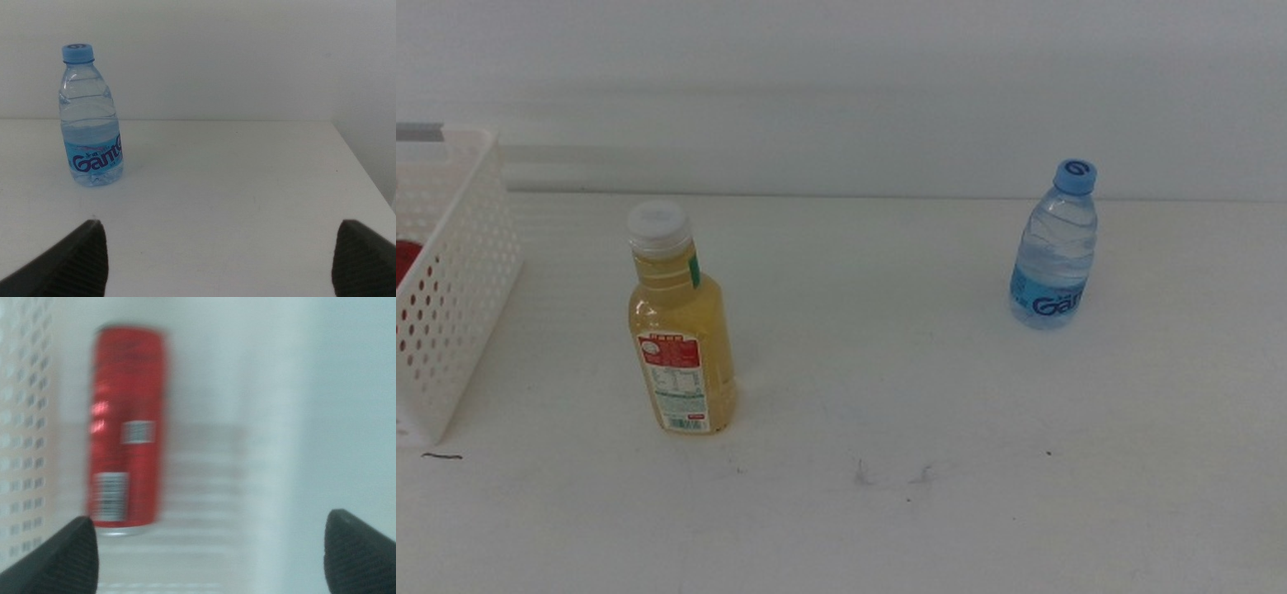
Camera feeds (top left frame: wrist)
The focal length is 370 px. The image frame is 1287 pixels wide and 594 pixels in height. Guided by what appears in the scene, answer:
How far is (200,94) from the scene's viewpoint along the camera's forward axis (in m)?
0.624

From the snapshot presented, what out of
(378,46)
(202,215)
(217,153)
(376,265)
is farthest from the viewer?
(378,46)

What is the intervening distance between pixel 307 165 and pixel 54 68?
422 mm

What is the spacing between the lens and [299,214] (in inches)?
16.27

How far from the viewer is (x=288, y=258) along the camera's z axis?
1.158 ft

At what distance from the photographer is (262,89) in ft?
2.026

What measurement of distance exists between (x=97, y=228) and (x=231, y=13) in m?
0.511

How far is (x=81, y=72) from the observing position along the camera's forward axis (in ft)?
1.339

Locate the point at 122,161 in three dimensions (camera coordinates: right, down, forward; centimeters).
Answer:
(-9.7, 1.7, 48.0)

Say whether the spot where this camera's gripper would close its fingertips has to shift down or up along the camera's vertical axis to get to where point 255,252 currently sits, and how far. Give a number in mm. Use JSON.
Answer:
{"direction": "down", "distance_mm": 68}

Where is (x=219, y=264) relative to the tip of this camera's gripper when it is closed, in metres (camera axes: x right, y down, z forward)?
(0.013, 0.075, 0.227)

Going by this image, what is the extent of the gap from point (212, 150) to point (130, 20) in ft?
0.767

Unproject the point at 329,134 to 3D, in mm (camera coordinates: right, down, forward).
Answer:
(211, -22, 606)

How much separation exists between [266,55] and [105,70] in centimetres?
25.8

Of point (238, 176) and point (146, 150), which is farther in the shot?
point (146, 150)

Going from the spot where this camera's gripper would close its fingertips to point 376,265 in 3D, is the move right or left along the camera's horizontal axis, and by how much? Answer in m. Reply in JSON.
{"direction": "right", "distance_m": 0.038}

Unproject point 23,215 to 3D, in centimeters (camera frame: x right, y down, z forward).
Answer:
(-19.1, 7.4, 40.8)

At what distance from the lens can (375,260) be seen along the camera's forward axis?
9.4 cm

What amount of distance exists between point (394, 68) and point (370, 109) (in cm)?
7.4

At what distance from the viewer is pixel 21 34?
581mm

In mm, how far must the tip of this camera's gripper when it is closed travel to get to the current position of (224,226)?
281

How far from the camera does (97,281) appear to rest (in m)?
0.109

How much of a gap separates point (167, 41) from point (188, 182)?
24.0 cm

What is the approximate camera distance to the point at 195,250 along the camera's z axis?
361 millimetres

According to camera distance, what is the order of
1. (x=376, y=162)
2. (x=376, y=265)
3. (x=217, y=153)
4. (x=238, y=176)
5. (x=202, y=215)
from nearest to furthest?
1. (x=376, y=265)
2. (x=202, y=215)
3. (x=238, y=176)
4. (x=217, y=153)
5. (x=376, y=162)

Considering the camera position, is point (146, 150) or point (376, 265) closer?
point (376, 265)

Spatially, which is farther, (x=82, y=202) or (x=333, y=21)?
(x=333, y=21)
